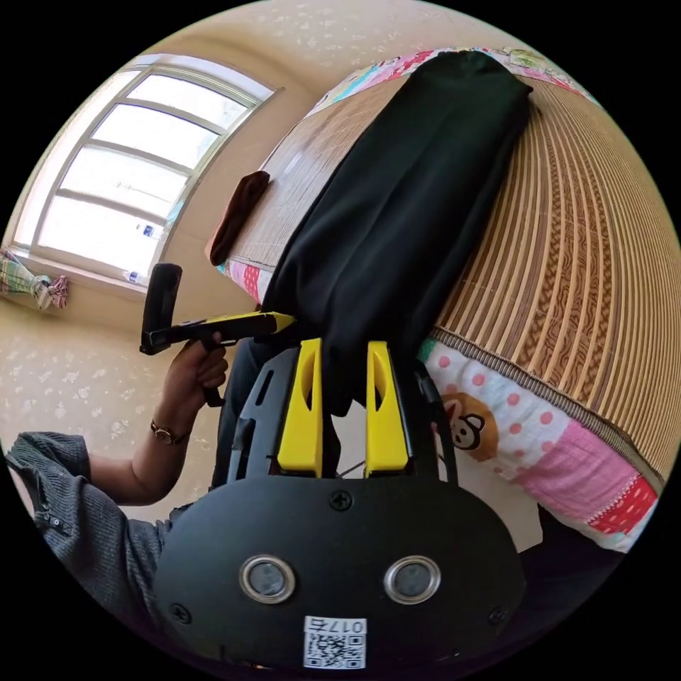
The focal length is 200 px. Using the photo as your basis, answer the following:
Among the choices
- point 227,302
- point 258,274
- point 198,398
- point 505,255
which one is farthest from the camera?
point 227,302

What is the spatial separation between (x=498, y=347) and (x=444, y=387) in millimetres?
48

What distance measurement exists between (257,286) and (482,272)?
36.9 cm

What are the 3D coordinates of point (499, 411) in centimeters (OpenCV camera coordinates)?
(10.4, 4.2, 10.4)

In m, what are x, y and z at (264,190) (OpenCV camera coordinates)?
(-0.271, -0.548, 0.539)

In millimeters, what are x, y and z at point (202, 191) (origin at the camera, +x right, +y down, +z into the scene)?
(-969, -1079, 913)

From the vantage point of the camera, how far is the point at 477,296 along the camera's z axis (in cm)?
12.2

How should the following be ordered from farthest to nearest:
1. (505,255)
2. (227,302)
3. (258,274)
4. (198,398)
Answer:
(227,302)
(258,274)
(198,398)
(505,255)

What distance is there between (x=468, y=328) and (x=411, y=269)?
58 mm

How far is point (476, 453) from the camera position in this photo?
12.4cm

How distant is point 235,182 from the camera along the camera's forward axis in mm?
1006

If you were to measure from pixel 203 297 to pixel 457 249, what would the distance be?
169.2 centimetres

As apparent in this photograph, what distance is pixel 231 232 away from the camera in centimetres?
57.0

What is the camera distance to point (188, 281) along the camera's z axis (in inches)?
46.66

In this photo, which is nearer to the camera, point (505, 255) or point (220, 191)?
point (505, 255)

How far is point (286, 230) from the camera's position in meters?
0.32

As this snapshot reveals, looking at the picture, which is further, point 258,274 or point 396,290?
point 258,274

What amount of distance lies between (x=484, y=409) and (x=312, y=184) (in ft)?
1.46

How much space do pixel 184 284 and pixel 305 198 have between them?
1.42 meters

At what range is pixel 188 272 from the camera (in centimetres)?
115.4

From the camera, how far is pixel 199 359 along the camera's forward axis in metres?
0.21

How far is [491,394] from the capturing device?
10.9 centimetres
